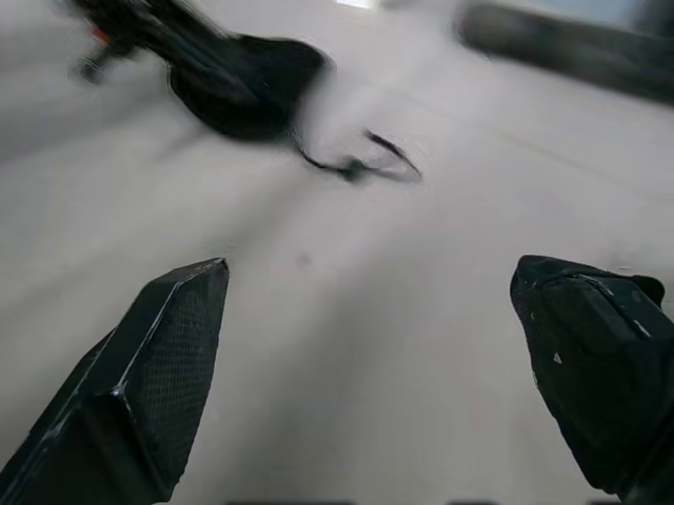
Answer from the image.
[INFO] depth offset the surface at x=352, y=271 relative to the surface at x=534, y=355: 128 millimetres
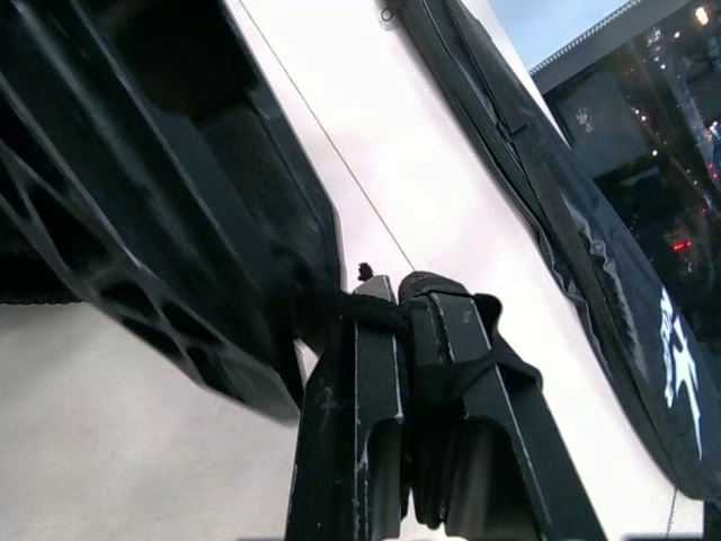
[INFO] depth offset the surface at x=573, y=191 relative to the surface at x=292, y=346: 294 millimetres
